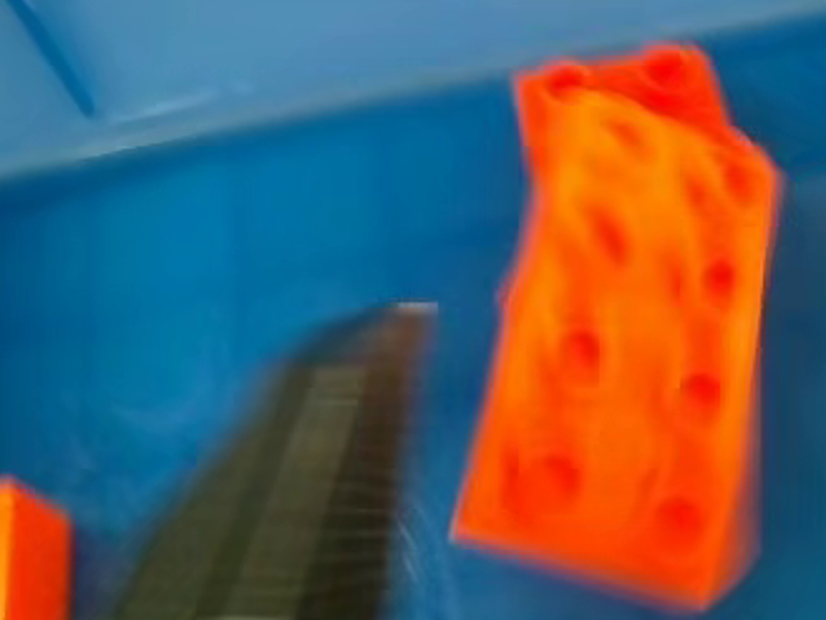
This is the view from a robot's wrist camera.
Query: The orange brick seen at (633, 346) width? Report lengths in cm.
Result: about 3.4 centimetres
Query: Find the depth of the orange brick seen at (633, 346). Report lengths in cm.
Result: about 13.3 centimetres
